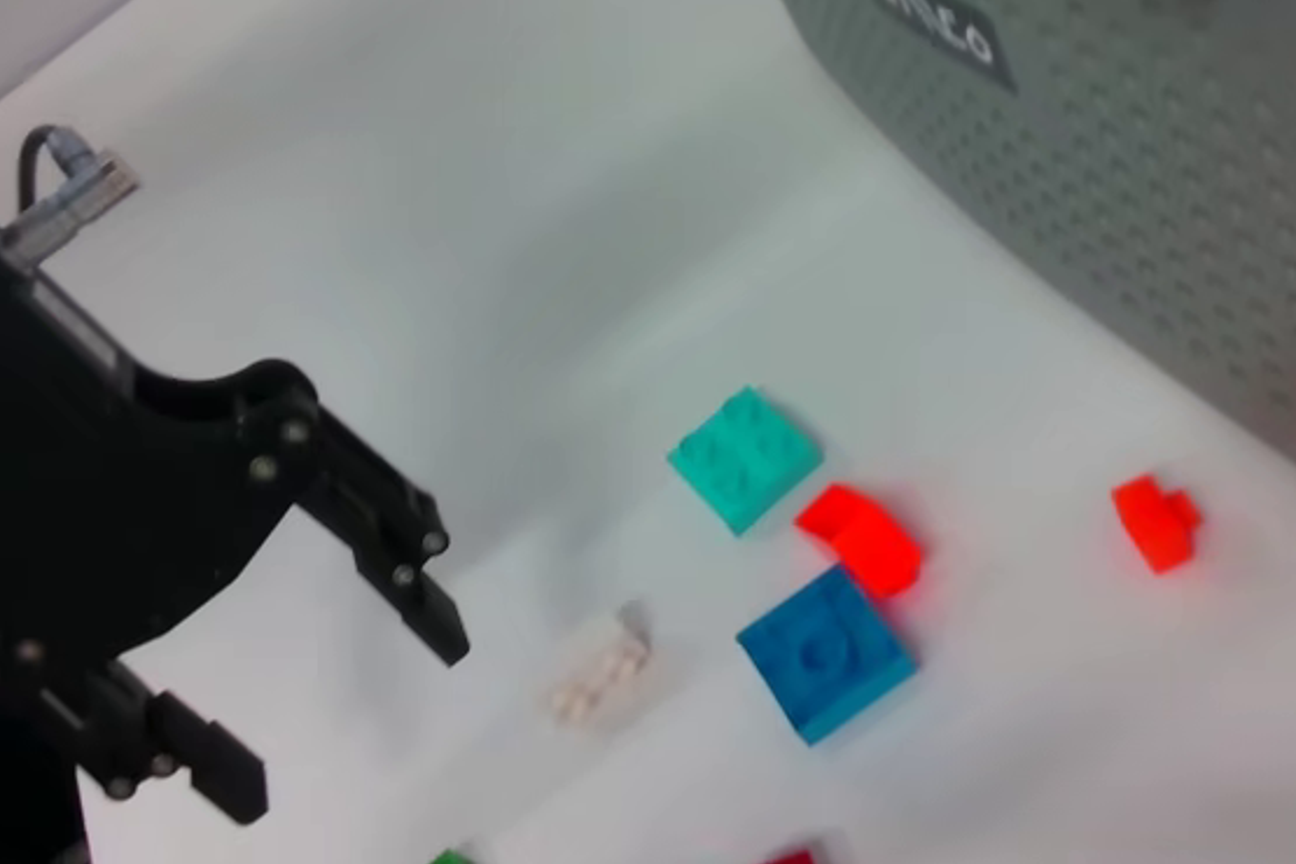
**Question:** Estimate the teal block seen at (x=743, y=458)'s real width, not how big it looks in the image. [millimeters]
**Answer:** 34

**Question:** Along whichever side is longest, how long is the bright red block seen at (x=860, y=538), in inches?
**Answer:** 1.3

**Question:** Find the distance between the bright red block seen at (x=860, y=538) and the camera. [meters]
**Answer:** 0.344

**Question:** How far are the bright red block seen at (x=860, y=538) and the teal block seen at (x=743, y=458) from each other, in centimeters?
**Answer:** 4.9

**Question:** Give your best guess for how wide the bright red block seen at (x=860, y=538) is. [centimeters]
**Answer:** 1.7

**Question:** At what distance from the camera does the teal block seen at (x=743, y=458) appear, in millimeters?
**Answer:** 382

